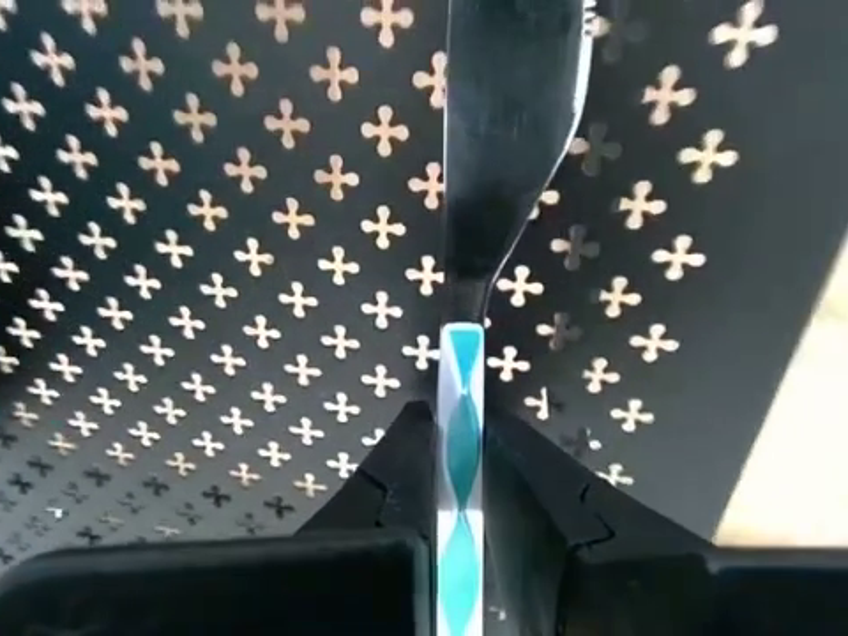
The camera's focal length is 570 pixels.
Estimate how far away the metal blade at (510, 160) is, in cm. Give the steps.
True size ~ 1.8 cm
Endpoints: (443, 158), (560, 162)
Size in pixels = sqrt((560 - 443)**2 + (162 - 158)**2) = 117 px
Distance = focal length * true size / size in pixels = 570 * 1.8 / 117 = 8.8 cm
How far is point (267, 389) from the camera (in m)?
0.125
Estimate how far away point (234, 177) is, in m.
0.102
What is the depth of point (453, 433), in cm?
9.7
